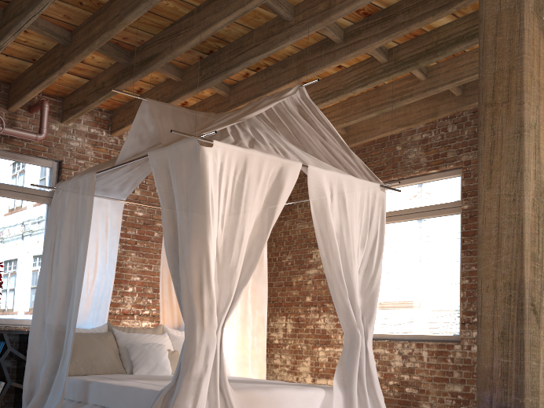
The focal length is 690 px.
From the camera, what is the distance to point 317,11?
5.53m

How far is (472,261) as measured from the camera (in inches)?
270

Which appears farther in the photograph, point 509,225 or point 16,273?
point 16,273

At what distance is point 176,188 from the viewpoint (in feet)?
15.0

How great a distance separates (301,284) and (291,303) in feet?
0.97

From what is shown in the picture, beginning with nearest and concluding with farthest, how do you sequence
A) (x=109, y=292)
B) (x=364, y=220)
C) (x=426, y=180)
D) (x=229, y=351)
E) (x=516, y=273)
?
(x=516, y=273)
(x=364, y=220)
(x=109, y=292)
(x=229, y=351)
(x=426, y=180)

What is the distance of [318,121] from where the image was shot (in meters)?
5.30

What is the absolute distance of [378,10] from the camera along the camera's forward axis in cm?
583

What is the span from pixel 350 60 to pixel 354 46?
151 millimetres

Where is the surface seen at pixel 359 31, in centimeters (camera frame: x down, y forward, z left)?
(-144, 597, -73)

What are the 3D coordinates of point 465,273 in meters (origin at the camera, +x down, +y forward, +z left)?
(0.70, 6.88, -1.93)

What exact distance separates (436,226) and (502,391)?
12.9 feet

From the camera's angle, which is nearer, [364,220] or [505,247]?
[505,247]

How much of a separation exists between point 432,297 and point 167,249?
3.62 metres

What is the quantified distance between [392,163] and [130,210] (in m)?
3.04

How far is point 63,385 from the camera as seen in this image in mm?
5216

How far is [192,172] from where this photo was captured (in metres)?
4.46

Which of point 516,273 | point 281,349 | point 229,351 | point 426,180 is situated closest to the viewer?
point 516,273

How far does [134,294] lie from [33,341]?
2.16m

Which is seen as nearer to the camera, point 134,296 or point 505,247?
point 505,247

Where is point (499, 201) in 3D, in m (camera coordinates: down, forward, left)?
(-0.01, 3.75, -1.23)

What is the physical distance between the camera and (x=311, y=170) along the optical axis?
503 centimetres

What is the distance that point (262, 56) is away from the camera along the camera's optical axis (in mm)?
6052
